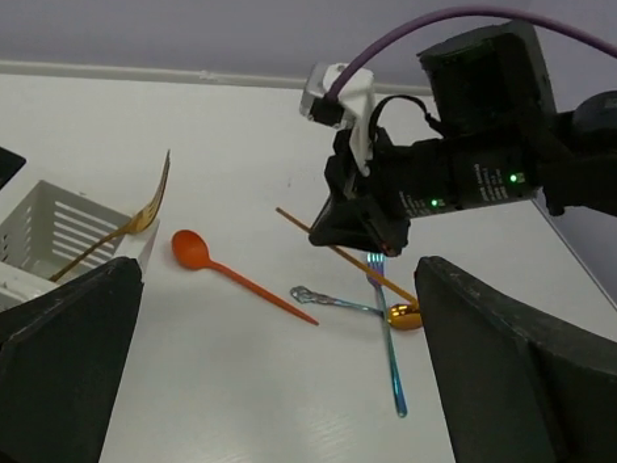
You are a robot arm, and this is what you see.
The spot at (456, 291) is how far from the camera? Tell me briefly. I'd estimate 0.116 meters.
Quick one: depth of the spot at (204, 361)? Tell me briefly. The depth is 0.473 meters.
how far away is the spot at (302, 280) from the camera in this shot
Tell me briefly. 0.576 meters from the camera.
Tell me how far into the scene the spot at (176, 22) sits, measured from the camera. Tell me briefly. The camera is 0.669 meters from the spot at (176, 22).
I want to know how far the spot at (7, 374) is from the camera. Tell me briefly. Somewhere near 0.082 meters.
